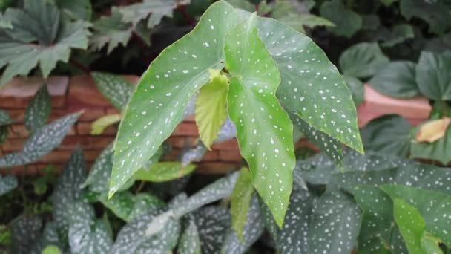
Operator: Camera distance of the dark green leaf at [388, 135] in cm? Just the number.
Robot: 86.3
Operator: Tell me the distance between the dark green leaf at [388, 135] and the white-spotted leaf at [260, 116]. Use cm. Just the number.
Robot: 30.2
Operator: Compare the depth of point [31, 3] and point [165, 62]; which is closer to the camera?
Robot: point [165, 62]
Operator: Estimate depth: the white-spotted leaf at [260, 116]. Use cm. Just the number.
Robot: 60.3
Operator: Estimate, in the real 3D scene, the distance from point [31, 3] to point [165, 62]. Use cm. Just the number.
Robot: 26.8
